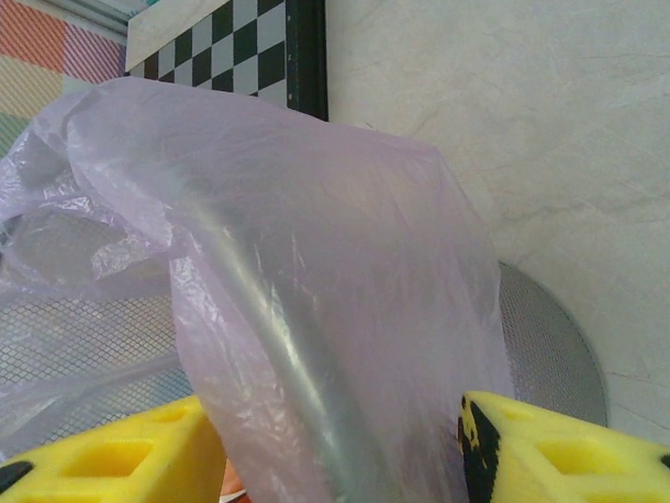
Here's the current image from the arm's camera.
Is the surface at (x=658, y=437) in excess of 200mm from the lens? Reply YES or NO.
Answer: YES.
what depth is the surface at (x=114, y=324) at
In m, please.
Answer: It's 0.221m away.
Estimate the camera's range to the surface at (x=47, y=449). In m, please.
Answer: That's 0.067m.
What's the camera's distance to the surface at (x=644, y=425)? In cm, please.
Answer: Close to 26.1cm.
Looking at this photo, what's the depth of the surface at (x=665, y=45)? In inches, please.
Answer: Its depth is about 10.4in.
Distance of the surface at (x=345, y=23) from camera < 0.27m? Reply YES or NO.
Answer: NO.
